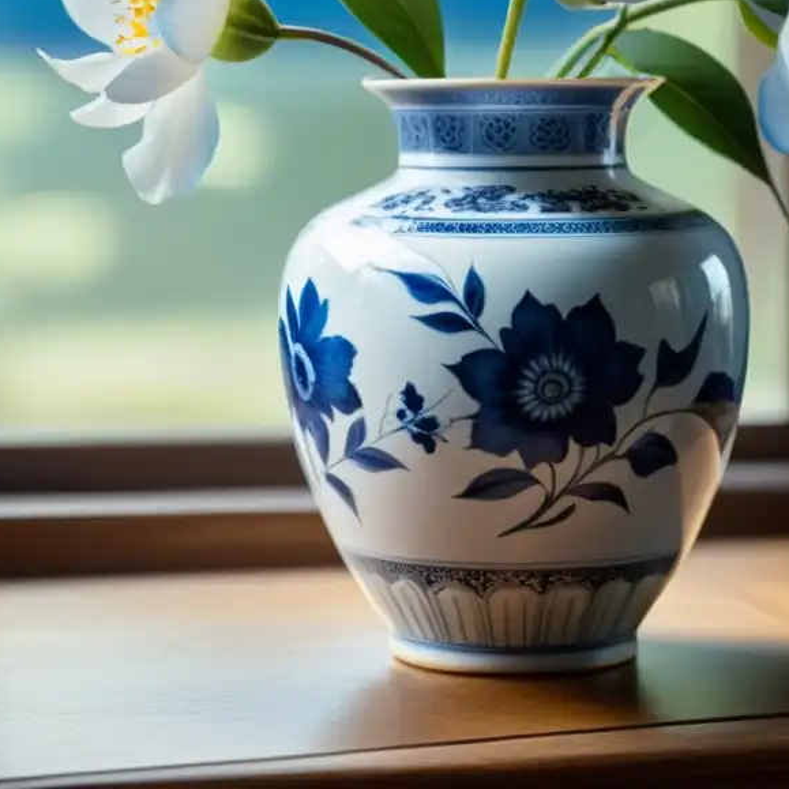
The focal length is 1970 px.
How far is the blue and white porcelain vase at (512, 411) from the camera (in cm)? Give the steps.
Opposite edges: (512, 79), (512, 672)
Actual span ≈ 31.2 cm
Apparent span = 672 - 79 = 593 px
Distance = focal length · actual span / apparent span = 1970 · 31.2 / 593 = 103.6 cm
